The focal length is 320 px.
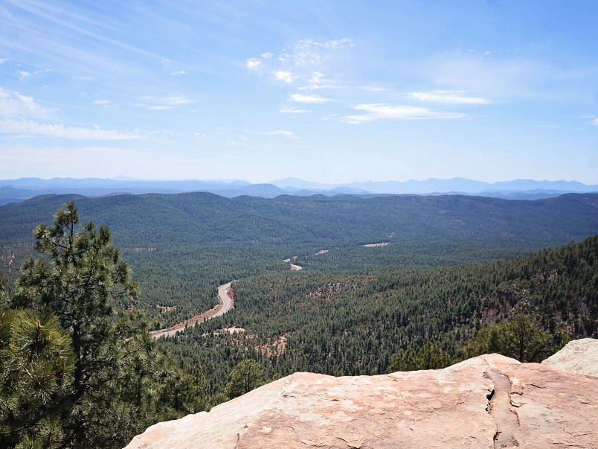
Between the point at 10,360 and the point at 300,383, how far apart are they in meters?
6.64

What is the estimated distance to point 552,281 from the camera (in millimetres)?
74956

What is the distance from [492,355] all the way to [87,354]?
1533cm

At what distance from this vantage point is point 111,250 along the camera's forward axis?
14.1m

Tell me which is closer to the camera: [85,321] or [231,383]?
[85,321]

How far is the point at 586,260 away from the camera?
263 ft

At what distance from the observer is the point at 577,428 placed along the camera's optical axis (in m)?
6.48

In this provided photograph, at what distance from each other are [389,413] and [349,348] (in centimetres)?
7361

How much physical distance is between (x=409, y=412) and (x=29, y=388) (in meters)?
8.34

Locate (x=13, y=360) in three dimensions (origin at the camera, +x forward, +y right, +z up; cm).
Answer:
(644, -597, -285)

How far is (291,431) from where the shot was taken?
6.48 m

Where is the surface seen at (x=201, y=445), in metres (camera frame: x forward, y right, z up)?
(6.60, -2.06, -4.62)

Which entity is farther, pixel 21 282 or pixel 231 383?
pixel 231 383

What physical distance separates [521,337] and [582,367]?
69.1ft

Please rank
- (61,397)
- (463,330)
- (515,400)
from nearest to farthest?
(515,400), (61,397), (463,330)

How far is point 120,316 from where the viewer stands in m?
14.4

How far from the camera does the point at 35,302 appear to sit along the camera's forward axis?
12.3 metres

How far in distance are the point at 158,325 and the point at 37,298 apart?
5.20 m

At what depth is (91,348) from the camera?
41.9 ft

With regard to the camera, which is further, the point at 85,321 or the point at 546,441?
the point at 85,321

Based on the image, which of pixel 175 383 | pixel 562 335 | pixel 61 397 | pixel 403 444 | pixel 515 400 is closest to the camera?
pixel 403 444

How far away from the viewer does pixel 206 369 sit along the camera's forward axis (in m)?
67.3

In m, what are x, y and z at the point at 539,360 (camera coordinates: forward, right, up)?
(29.97, 21.82, -12.39)
